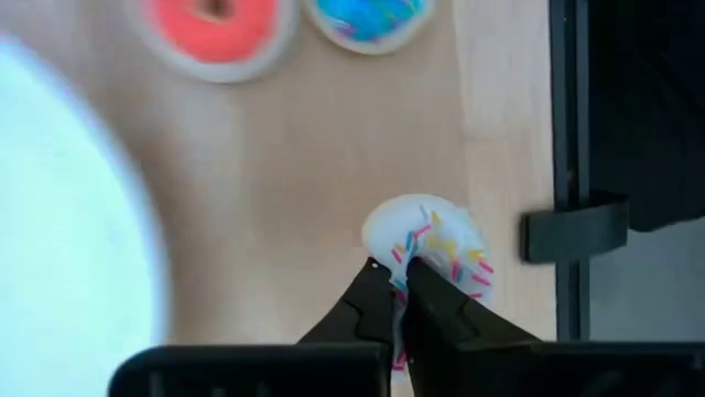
Which one's nearer, the spot at pixel 522,237 or the spot at pixel 66,138?

The spot at pixel 66,138.

I need to know which is nearer the camera, the spot at pixel 118,189 or the spot at pixel 284,237.

The spot at pixel 118,189.

For this image, determine the depth of the spot at pixel 653,49. Give it in centimetres.

16.7 cm.

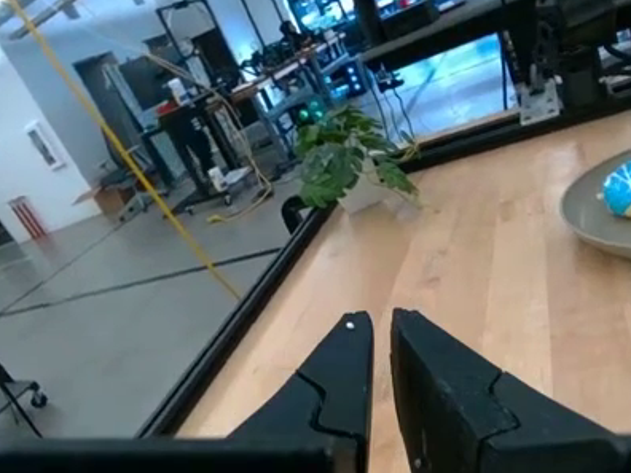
Which one's nearer, the spot at pixel 252,148 or the spot at pixel 625,387?

The spot at pixel 625,387.

I need to know which is nearer the camera, the spot at pixel 102,317 or the spot at pixel 139,16.

The spot at pixel 102,317.

For this image, determine the depth of the spot at pixel 431,233. Give it in centimetres.

57.0 cm.

